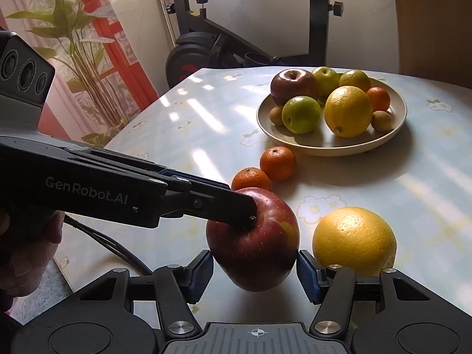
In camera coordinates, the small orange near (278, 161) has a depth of 24.5 centimetres.
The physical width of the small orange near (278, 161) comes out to 3.7 centimetres.
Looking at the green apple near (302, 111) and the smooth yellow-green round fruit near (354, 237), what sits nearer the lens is the smooth yellow-green round fruit.
